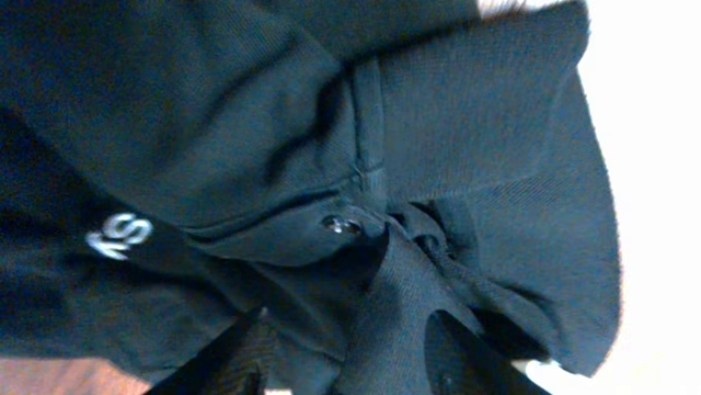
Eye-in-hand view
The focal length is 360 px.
In terms of distance to the camera, between point (x=309, y=80) and point (x=690, y=169) the larger belongs to point (x=690, y=169).
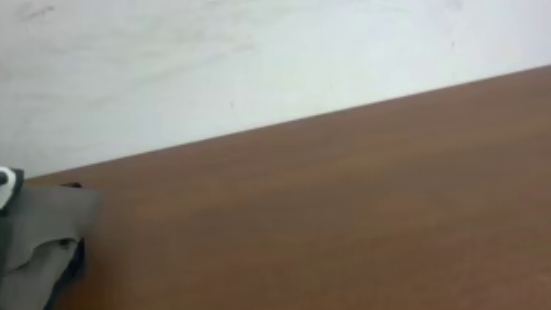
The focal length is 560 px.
In terms of distance to the camera, between point (x=438, y=102) and point (x=300, y=205) the larger belongs to point (x=438, y=102).
